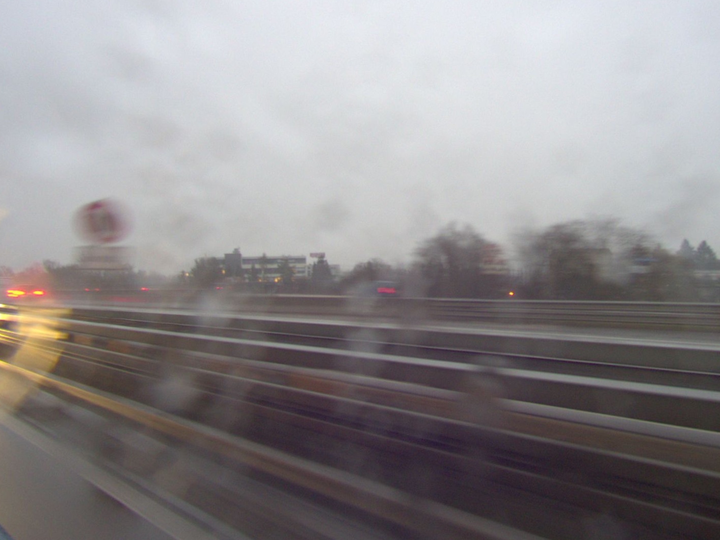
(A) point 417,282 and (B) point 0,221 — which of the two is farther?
(A) point 417,282

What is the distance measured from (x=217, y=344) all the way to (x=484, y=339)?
5029 millimetres

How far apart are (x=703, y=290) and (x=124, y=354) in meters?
57.9

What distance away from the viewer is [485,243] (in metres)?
19.6

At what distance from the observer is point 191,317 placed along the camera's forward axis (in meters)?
7.98

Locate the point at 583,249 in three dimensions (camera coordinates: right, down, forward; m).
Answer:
(15.79, -1.38, 34.86)

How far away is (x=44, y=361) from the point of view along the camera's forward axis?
9478 millimetres

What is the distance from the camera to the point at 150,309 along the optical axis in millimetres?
9152

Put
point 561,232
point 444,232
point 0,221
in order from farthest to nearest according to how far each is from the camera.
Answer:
1. point 444,232
2. point 561,232
3. point 0,221

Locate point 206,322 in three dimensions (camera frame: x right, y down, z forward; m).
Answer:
(-2.23, 0.75, 7.62)

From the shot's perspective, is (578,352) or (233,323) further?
(233,323)

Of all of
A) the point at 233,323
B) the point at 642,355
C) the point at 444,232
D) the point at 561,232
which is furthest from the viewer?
the point at 444,232

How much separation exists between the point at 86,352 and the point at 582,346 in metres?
9.75

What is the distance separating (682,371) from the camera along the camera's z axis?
3.50 metres

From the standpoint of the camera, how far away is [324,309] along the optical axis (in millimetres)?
24726

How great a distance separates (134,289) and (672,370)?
8438mm

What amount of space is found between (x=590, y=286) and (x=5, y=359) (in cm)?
3343

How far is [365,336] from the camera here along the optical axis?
5.26 metres

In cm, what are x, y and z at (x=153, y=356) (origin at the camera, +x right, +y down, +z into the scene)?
(-389, 160, 990)

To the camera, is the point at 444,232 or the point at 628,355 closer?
the point at 628,355

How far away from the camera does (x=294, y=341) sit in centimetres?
677

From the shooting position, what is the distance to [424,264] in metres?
46.6

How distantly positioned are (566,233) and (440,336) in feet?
103
